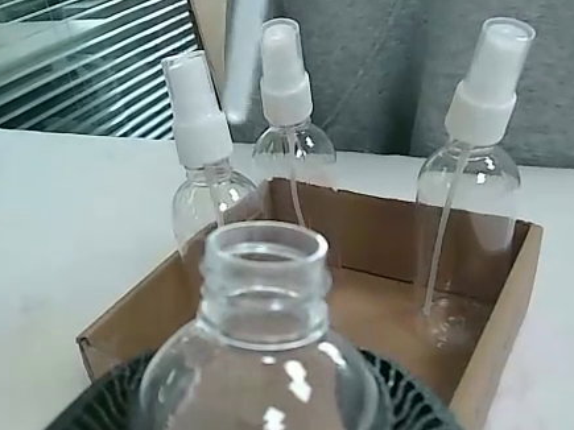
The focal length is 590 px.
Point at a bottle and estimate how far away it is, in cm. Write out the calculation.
Location: (264, 416)
Endpoints: (140, 404), (387, 404)
Size in pixels = 387 - 140 = 247 px
Physical size ≈ 4.4 cm
Distance = focal length * physical size / size in pixels = 590 * 4.4 / 247 = 10.5 cm
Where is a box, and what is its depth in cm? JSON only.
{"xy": [372, 297], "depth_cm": 33.7}
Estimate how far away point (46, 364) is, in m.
0.32
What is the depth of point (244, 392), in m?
0.10
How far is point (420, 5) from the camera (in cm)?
39.4
